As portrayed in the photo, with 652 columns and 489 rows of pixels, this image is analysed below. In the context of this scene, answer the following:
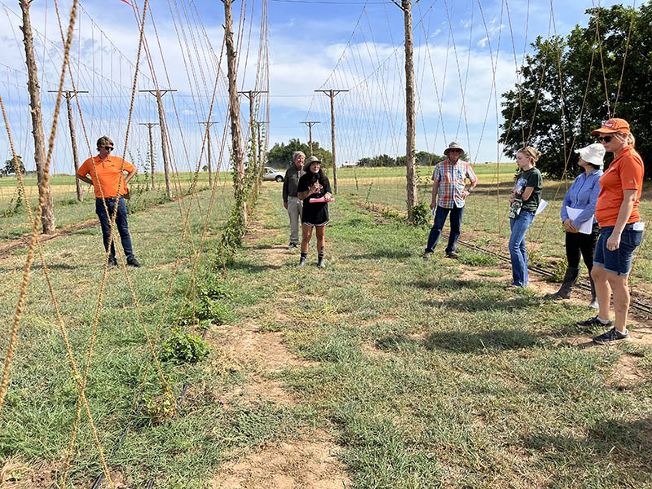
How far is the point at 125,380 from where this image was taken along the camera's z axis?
264cm

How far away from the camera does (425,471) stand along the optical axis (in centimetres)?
188

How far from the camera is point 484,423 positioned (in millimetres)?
2227

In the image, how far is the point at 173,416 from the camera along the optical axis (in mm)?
2303

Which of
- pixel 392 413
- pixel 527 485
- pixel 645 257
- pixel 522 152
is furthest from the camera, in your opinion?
pixel 645 257

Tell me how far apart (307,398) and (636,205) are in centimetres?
255

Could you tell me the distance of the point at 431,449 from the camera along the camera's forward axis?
6.67 ft

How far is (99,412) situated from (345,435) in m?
1.36

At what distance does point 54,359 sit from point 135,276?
2.19 meters

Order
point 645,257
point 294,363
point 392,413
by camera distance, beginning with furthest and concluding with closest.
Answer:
point 645,257, point 294,363, point 392,413

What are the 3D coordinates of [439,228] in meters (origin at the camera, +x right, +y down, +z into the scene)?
(1.57, -0.22, 5.75)

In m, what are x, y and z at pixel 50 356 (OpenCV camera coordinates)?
(-1.94, 0.79, 2.93)

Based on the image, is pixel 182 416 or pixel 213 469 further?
pixel 182 416

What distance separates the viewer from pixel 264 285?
15.7 feet

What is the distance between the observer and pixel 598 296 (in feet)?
10.3

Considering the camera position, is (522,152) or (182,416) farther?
(522,152)

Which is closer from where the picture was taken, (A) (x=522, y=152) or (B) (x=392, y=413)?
(B) (x=392, y=413)

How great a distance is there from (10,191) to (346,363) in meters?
26.8

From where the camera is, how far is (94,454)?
6.51 ft

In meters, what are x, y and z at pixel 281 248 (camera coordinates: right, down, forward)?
(-0.76, 0.06, 7.07)

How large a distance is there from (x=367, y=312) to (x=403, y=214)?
8010 mm

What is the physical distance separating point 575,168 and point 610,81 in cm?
490

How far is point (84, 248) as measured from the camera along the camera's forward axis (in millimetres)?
6867
